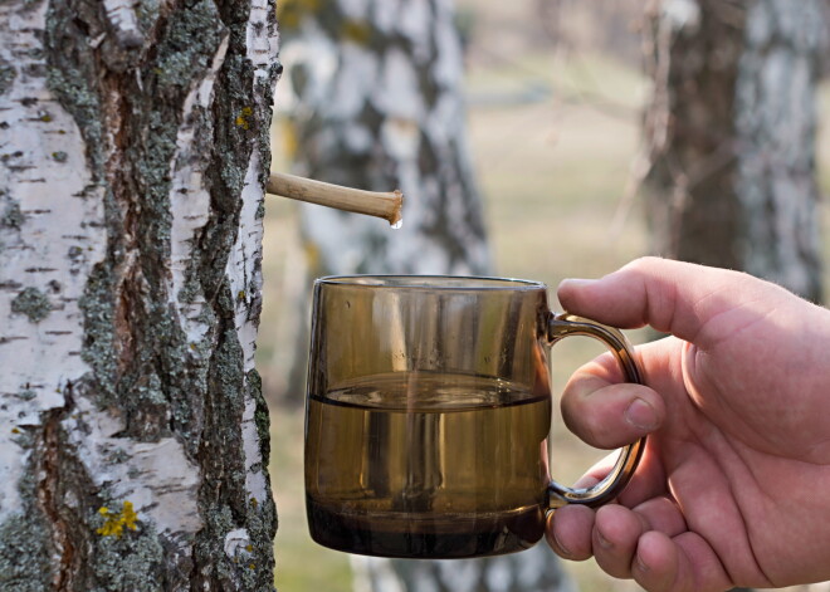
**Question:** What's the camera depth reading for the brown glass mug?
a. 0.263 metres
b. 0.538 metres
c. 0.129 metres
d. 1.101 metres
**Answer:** b. 0.538 metres

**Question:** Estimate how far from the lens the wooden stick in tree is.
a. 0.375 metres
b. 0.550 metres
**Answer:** b. 0.550 metres

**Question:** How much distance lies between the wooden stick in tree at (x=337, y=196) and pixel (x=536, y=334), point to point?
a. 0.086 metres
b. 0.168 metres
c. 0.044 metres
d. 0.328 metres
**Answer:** a. 0.086 metres

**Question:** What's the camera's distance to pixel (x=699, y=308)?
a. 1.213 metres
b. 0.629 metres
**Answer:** b. 0.629 metres

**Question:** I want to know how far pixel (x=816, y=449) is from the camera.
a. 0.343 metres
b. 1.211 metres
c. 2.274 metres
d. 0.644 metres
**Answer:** d. 0.644 metres

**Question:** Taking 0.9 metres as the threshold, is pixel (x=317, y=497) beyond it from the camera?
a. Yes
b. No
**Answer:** b. No

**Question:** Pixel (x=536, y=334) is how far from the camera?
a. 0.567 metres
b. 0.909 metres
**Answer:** a. 0.567 metres

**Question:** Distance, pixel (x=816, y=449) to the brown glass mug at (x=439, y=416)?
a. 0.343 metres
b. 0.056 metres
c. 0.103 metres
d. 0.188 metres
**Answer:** d. 0.188 metres

